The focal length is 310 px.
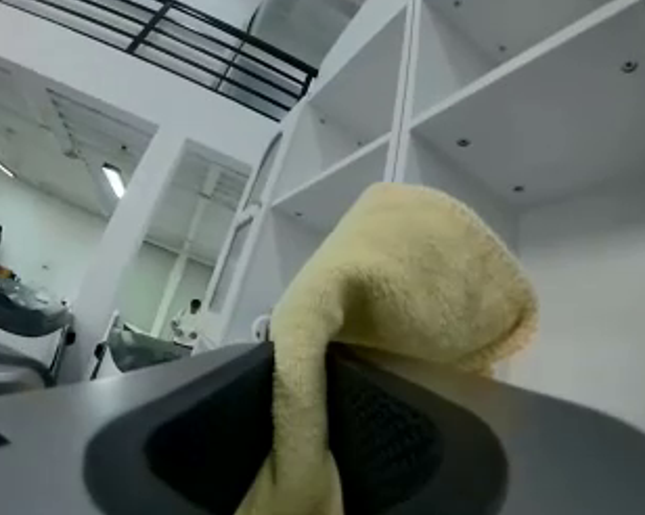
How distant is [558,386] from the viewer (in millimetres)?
328

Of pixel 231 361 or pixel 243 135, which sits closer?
pixel 231 361

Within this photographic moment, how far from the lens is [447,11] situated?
1.368ft

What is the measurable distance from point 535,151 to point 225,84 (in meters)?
2.811

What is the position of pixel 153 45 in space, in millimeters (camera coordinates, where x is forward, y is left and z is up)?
(2121, 1485, 1798)

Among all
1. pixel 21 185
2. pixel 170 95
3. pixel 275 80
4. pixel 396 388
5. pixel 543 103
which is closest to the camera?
pixel 396 388

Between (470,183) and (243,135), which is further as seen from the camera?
(243,135)

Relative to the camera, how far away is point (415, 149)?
33.1 cm

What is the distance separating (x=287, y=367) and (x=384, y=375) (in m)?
0.030

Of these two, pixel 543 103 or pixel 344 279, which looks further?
pixel 543 103

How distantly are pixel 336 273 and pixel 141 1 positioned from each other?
3541mm

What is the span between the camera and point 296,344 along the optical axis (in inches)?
3.90

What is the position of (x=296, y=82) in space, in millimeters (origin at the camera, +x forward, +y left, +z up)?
(2680, 245, 1655)

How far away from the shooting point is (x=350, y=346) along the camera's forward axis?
10.5cm

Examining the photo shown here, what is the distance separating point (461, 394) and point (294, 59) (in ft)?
10.797

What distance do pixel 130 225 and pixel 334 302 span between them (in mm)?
2072

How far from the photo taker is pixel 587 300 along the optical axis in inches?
12.86

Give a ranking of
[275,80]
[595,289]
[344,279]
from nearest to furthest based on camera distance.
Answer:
[344,279] → [595,289] → [275,80]

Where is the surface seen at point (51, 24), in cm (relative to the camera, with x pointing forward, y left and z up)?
(157.3, 220.4, 176.4)

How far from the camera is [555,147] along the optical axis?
0.290 metres

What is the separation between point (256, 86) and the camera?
2.581m

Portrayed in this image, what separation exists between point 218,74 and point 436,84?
2.650 meters

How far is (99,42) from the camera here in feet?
5.809
